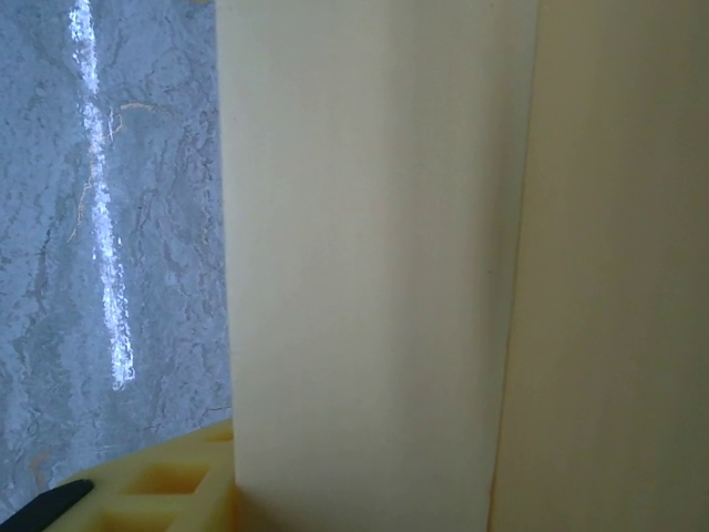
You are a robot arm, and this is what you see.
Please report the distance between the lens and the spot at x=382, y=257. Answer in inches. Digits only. 2.2
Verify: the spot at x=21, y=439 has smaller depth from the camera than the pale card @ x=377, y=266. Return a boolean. False
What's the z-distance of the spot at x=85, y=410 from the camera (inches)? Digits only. 6.4
